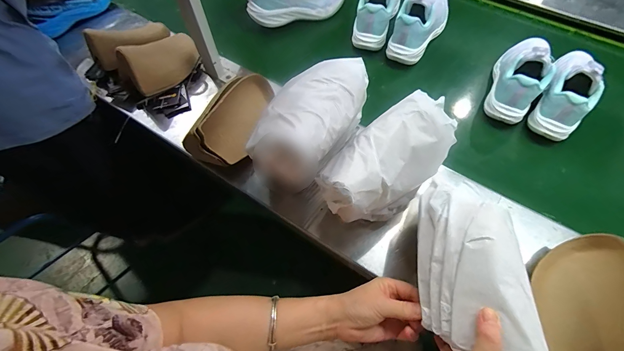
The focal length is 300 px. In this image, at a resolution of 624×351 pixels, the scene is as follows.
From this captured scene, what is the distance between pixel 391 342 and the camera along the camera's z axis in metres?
0.558

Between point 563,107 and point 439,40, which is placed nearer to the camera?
point 563,107

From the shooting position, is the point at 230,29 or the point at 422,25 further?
the point at 230,29

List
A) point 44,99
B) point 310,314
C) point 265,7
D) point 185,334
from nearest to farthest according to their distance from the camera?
point 185,334, point 310,314, point 44,99, point 265,7

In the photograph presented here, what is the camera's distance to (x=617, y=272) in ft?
1.265

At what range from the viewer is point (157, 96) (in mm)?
608

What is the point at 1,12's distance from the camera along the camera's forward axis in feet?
1.613

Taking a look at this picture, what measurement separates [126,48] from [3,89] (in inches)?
7.72

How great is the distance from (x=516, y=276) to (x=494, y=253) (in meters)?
0.031

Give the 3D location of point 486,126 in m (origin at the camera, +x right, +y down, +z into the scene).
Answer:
(0.355, -0.099, 0.608)

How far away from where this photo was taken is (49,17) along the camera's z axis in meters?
0.704

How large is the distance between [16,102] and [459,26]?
3.045ft

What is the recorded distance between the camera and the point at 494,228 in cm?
34.4

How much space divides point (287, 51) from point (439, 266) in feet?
2.315

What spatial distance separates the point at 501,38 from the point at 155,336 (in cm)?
90.9

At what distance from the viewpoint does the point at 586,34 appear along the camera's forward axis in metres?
0.718

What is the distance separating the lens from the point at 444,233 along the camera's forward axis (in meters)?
0.365

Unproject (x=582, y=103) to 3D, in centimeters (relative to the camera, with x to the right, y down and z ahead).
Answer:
(46.5, -12.3, 51.6)

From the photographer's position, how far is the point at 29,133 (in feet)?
1.790

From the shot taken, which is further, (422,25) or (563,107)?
(422,25)

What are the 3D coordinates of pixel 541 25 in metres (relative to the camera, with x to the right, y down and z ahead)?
(0.562, -0.368, 0.735)

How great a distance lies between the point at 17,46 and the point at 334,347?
736mm

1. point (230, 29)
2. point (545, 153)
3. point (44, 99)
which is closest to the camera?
point (44, 99)
